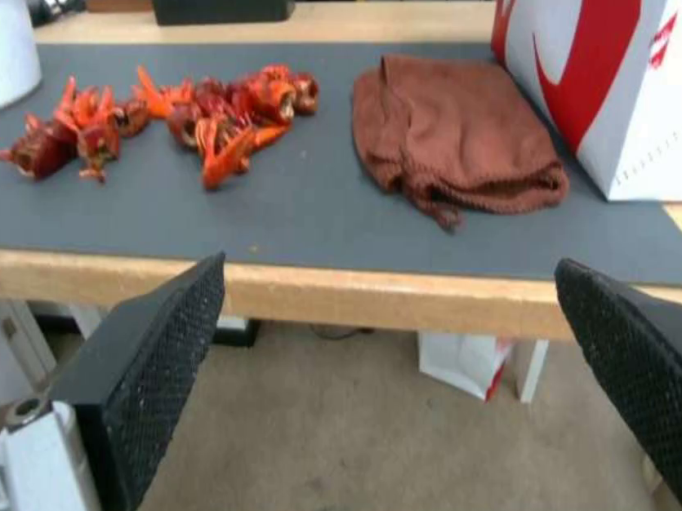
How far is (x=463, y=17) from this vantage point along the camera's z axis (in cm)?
66.8

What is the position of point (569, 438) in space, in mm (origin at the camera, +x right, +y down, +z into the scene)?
(592, 356, 1005)

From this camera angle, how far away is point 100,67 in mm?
532

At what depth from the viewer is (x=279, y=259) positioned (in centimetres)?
23.6

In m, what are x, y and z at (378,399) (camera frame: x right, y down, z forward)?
(0.107, 0.305, 1.118)

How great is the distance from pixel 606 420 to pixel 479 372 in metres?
0.34

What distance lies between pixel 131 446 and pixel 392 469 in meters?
1.00

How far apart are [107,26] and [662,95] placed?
0.81 metres

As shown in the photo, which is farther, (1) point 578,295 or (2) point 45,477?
(1) point 578,295

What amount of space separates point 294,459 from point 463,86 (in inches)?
33.62

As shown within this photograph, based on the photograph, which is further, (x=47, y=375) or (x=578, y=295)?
(x=47, y=375)

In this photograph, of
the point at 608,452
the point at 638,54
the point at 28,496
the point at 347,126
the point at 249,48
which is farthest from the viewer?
the point at 608,452

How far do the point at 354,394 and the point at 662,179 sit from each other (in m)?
0.96

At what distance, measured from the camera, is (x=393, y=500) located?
0.94 meters

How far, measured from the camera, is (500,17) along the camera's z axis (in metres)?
0.44

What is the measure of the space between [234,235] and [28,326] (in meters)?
1.25

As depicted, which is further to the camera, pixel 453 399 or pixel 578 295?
pixel 453 399

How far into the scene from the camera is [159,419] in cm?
8.5

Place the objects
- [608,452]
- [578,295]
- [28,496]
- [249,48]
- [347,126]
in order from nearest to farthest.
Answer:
[28,496]
[578,295]
[347,126]
[249,48]
[608,452]

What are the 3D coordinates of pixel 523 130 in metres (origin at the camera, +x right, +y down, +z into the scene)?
(0.146, -0.075, 0.310)

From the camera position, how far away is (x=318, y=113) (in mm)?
389

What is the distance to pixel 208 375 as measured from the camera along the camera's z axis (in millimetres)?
1211

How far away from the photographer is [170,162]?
332 mm
